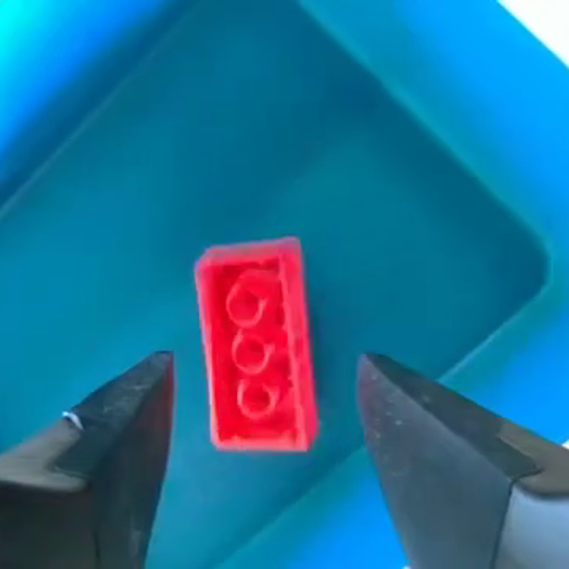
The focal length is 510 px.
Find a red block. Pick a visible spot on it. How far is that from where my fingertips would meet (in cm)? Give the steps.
Where the fingertips would meet: at (275, 379), depth ≈ 11.0 cm
Red block: at (250, 282), depth ≈ 16.7 cm
Forward = object depth - fingertip depth = 16.7 - 11.0 = 5.7 cm
Right of the fingertips ≈ -0.3 cm
Down from the fingertips ≈ -2.2 cm
Distance = √(forward² + right² + down²) = √(5.7² + (-0.3)² + (-2.2)²) = 6.1 cm
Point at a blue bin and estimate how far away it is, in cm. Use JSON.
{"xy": [127, 133], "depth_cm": 20.5}
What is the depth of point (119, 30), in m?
0.19
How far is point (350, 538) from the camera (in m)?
0.17
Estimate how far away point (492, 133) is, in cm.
16.5
